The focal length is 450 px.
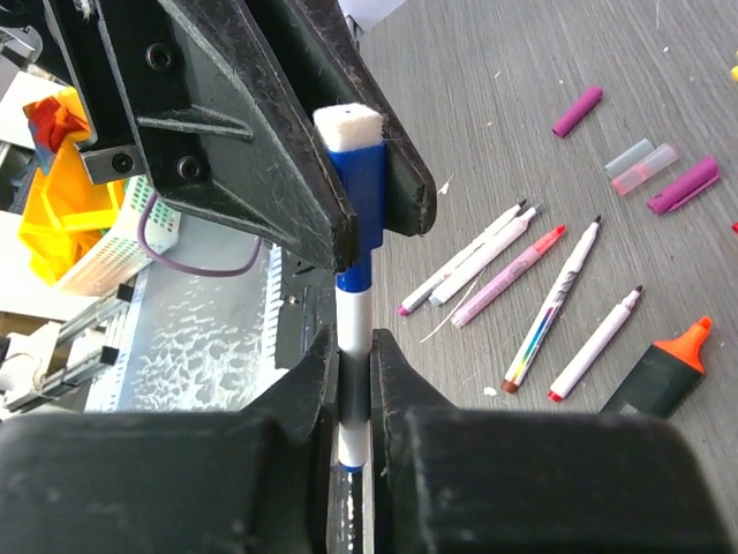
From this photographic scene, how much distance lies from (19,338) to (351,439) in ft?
3.392

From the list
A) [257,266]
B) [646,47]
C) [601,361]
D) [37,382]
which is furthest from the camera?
[37,382]

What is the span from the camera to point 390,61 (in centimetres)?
54.8

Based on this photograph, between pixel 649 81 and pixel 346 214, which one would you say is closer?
pixel 346 214

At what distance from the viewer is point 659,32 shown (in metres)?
0.330

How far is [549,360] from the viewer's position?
296mm

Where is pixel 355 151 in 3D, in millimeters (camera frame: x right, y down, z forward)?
(-1, -25, 88)

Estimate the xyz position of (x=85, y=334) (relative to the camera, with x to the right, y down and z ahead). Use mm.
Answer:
(-525, 98, 851)

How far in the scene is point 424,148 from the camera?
0.450 meters

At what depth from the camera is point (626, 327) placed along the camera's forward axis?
27.3 centimetres

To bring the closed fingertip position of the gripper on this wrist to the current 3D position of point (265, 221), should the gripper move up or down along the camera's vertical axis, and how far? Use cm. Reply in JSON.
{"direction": "up", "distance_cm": 3.3}

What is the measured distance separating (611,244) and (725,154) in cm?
8.1

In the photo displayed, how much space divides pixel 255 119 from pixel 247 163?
1.4cm

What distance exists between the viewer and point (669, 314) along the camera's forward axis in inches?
10.27

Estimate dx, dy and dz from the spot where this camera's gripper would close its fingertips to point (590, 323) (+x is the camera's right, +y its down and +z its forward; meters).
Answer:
(0.148, 0.009, 0.138)

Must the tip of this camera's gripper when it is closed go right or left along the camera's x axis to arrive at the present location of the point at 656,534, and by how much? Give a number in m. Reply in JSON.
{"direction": "right", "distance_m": 0.021}

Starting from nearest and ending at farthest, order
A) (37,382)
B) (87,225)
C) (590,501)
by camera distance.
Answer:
(590,501) → (87,225) → (37,382)

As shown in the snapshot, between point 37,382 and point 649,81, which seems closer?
point 649,81

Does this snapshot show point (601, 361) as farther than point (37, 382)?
No

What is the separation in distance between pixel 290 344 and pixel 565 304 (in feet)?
0.892

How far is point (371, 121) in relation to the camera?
0.088m

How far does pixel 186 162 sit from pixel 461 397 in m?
0.260

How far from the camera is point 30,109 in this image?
75.3cm

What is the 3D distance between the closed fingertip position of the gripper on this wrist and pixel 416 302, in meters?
0.232

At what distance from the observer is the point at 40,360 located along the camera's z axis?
0.894 m

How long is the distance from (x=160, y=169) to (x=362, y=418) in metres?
0.090

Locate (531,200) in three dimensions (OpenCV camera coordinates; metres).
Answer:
(0.130, -0.063, 0.349)
